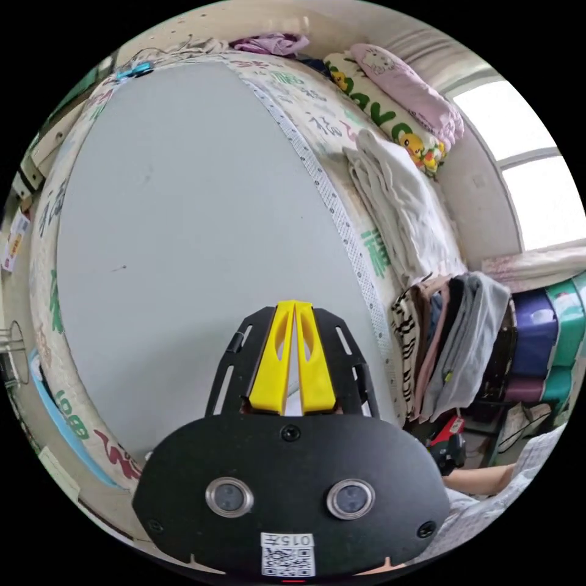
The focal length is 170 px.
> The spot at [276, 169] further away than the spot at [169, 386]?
yes
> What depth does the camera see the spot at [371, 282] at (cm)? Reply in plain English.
About 26.5 cm.
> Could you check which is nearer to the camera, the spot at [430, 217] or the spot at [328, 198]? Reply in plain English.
Should be the spot at [328, 198].
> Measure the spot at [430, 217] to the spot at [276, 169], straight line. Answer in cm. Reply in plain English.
Estimated: 33.7 cm.
